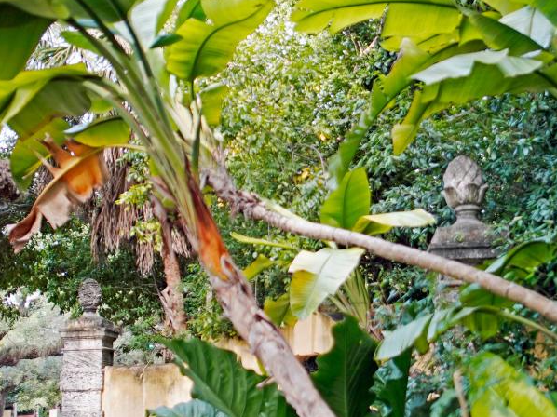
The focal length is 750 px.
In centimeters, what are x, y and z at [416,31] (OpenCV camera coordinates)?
(63, -80, 341)

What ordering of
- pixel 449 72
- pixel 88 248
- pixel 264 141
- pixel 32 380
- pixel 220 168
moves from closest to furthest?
1. pixel 449 72
2. pixel 220 168
3. pixel 264 141
4. pixel 88 248
5. pixel 32 380

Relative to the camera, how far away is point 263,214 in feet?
10.1

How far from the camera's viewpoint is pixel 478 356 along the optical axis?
93.2 inches

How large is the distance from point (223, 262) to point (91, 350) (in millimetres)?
7888

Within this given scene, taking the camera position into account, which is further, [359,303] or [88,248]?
[88,248]

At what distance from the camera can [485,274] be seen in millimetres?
2553

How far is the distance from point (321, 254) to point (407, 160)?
512cm

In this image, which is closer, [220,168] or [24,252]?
[220,168]

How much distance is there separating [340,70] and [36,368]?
41.4 metres

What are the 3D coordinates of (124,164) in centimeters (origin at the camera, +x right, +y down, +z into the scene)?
(-238, -68, 1183)

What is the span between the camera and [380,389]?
324cm

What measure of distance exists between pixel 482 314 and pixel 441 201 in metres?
4.02

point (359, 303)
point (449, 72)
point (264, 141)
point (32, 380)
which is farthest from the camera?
point (32, 380)

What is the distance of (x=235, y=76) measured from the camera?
919 cm

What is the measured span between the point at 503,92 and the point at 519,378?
48.6 inches

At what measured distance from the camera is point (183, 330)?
35.0 ft

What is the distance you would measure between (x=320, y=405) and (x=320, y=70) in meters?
7.21

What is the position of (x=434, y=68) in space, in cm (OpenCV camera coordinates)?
(57, -51, 271)

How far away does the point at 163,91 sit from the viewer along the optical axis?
3156 mm

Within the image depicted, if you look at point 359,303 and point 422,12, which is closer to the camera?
point 422,12

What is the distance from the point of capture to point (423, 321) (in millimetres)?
2763

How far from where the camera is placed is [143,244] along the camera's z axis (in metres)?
11.6
